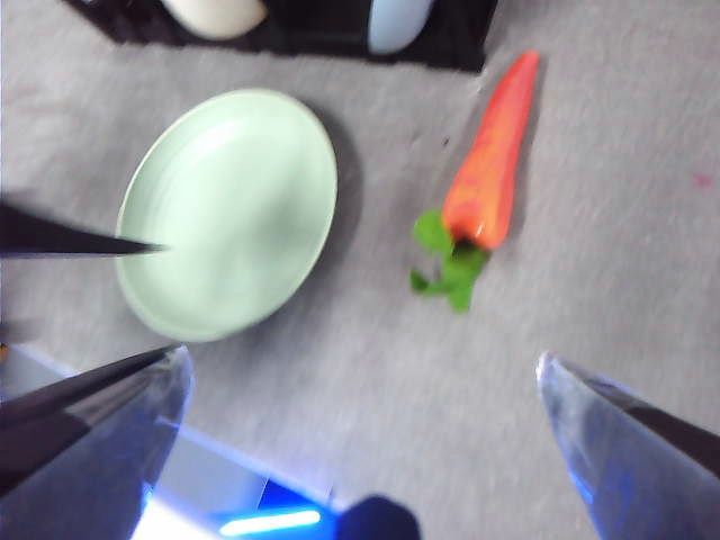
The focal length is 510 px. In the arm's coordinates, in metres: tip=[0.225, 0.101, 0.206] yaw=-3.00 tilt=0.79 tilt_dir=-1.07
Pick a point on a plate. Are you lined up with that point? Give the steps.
Plate: pixel (233, 188)
Where the gripper would land if it went straight down: (474, 418)
Gap right in the picture ~ -0.190 m
Gap up in the picture ~ 0.190 m
Picture right, in the arm's axes = (cos(yaw), sin(yaw)) = (cos(-3.00), sin(-3.00)) = (-0.990, -0.141)
Picture up, in the arm's axes = (-sin(yaw), cos(yaw)) = (0.141, -0.990)
Move = gap right * picture right + gap up * picture up = -0.190 * (-0.990, -0.141) + 0.190 * (0.141, -0.990) = (0.215, -0.161) m
Target = tip + move = (0.225, 0.101) + (0.215, -0.161) = (0.440, -0.060) m
Length of the move = sqrt(0.215**2 + (-0.161)**2) = 0.269 m
Lined up (within 0.02 m)? 0.269 >= 0.02, so no
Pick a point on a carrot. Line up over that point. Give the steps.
Carrot: pixel (478, 203)
Where the gripper would land if it went straight down: (474, 418)
Gap right in the picture ~ 0.017 m
Gap up in the picture ~ 0.121 m
Picture right, in the arm's axes = (cos(yaw), sin(yaw)) = (cos(-3.00), sin(-3.00)) = (-0.990, -0.141)
Picture up, in the arm's axes = (-sin(yaw), cos(yaw)) = (0.141, -0.990)
Move = gap right * picture right + gap up * picture up = 0.017 * (-0.990, -0.141) + 0.121 * (0.141, -0.990) = (0.000, -0.122) m
Target = tip + move = (0.225, 0.101) + (0.000, -0.122) = (0.225, -0.021) m
Length of the move = sqrt(0.000**2 + (-0.122)**2) = 0.122 m
Lined up to begin with (within 0.02 m)? 0.122 >= 0.02, so no
